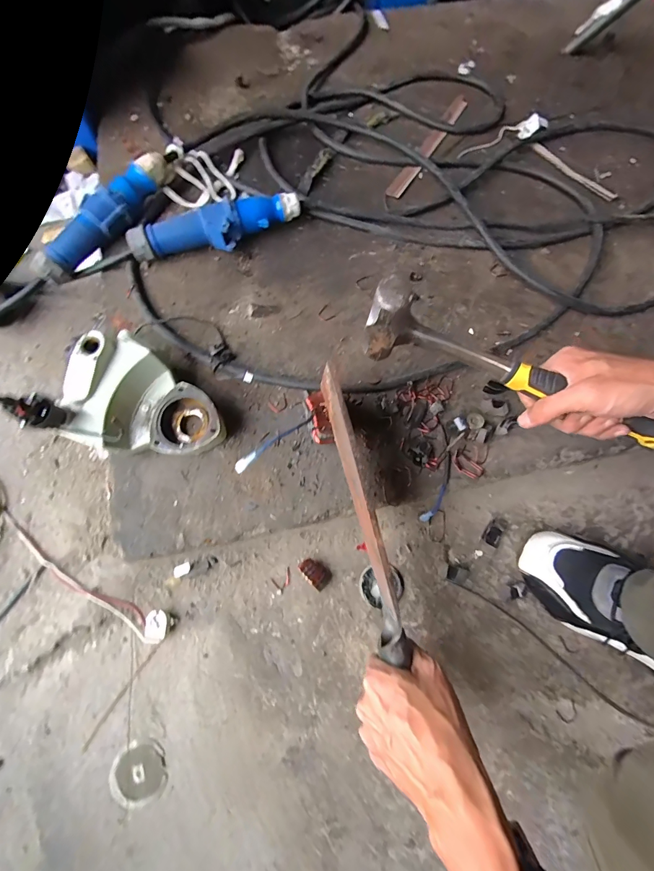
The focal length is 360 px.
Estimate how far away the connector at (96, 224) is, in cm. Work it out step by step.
Edges: (170, 150), (51, 279)
Actual size ≈ 25.4 cm
Size in the image = sqrt((170 - 51)^2 + (279 - 150)^2) = 176 px
Depth = focal length * actual size / size in the image = 360 * 25.4 / 176 = 52.0 cm
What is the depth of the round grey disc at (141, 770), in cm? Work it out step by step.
Edges: (138, 740), (138, 807)
Actual size ≈ 7.0 cm
Size in the image = 807 - 740 = 67 px
Depth = focal length * actual size / size in the image = 360 * 7.0 / 67 = 37.6 cm
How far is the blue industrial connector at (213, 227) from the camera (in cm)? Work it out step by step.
Edges: (130, 252), (300, 204)
Actual size ≈ 25.4 cm
Size in the image = sqrt((300 - 130)^2 + (252 - 204)^2) = 177 px
Depth = focal length * actual size / size in the image = 360 * 25.4 / 177 = 51.7 cm
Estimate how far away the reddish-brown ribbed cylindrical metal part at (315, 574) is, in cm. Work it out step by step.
Edges: (303, 560), (327, 584)
Actual size ≈ 4.2 cm
Size in the image = sqrt((327 - 303)^2 + (584 - 560)^2) = 34 px
Depth = focal length * actual size / size in the image = 360 * 4.2 / 34 = 44.5 cm
